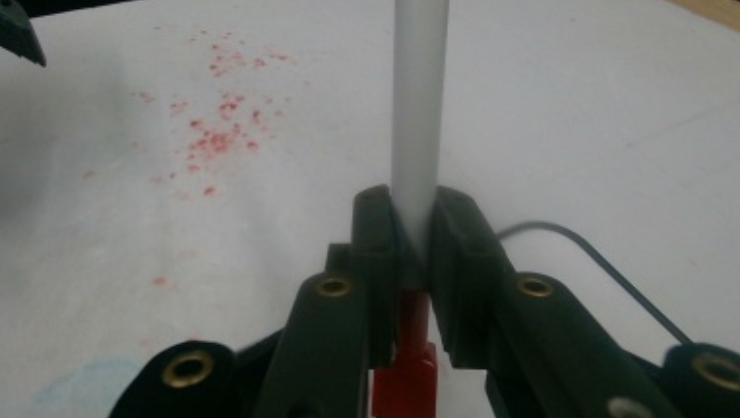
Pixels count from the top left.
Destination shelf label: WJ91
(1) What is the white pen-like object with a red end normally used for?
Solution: It is normally used for writing or drawing.
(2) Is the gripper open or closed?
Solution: Closed around an object
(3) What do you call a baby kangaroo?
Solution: A joey
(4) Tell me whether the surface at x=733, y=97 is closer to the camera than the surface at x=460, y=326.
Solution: no
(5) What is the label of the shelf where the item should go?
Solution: The shelf label is WJ91.
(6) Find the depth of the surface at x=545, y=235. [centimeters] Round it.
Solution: 16 cm
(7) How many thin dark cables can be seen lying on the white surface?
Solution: Just one
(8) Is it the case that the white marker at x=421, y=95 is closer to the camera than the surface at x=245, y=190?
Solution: yes
